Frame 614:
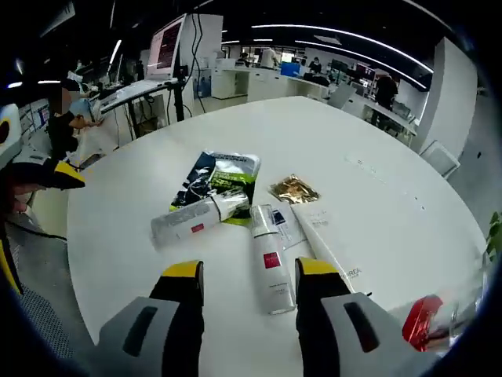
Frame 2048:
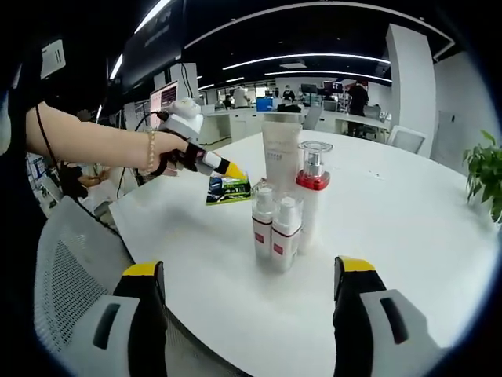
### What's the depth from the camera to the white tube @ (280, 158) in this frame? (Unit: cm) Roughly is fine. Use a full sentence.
The range from the camera to the white tube @ (280, 158) is 22 centimeters.

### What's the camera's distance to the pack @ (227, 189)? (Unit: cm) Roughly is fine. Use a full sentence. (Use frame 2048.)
The z-distance from the camera to the pack @ (227, 189) is 44 centimeters.

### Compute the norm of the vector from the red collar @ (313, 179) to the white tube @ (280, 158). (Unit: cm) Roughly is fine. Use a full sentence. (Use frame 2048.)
Between the red collar @ (313, 179) and the white tube @ (280, 158), the distance is 6 centimeters.

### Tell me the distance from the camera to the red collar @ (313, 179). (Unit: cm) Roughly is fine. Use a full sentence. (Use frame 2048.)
The red collar @ (313, 179) has a depth from the camera of 18 centimeters.

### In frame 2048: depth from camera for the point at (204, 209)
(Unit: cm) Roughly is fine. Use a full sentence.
The distance between the lens and the point at (204, 209) is 38 centimeters.

